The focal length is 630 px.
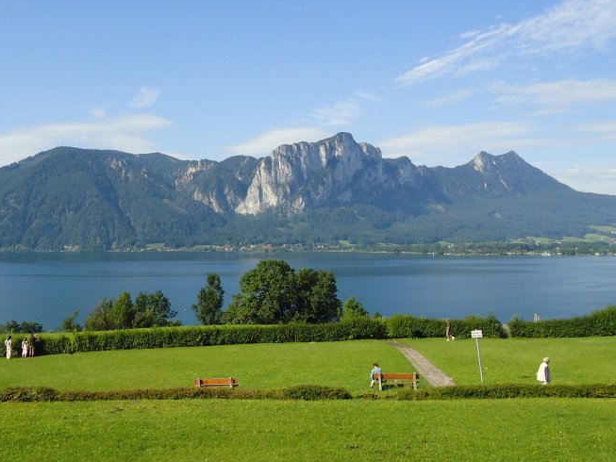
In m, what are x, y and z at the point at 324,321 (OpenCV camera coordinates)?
(1.57, 9.51, 68.01)

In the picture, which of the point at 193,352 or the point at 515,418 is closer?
the point at 515,418

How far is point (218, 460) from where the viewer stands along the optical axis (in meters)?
14.4

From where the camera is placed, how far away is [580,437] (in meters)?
16.3

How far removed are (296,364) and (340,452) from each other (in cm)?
1810

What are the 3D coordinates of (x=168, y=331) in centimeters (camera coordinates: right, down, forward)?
(-957, 687, 4313)

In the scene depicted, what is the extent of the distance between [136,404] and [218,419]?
4192 millimetres

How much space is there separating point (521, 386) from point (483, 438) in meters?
7.41

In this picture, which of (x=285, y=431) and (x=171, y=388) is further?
(x=171, y=388)

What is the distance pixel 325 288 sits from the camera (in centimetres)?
6816

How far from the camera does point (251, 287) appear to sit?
218 feet

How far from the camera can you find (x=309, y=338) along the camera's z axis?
147ft

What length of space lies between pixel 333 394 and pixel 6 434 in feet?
34.9

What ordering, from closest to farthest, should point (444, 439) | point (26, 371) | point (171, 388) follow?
point (444, 439), point (171, 388), point (26, 371)

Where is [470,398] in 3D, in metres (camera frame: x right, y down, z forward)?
(5.42, 5.63, 22.31)

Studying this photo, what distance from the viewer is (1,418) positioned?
1821 centimetres

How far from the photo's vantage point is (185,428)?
56.2ft

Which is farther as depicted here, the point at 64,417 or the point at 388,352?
the point at 388,352

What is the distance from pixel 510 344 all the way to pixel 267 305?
30693 mm

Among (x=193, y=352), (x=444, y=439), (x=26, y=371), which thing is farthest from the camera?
(x=193, y=352)

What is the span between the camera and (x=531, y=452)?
593 inches

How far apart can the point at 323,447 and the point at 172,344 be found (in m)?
29.6

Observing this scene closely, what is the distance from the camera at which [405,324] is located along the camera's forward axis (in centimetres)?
4488
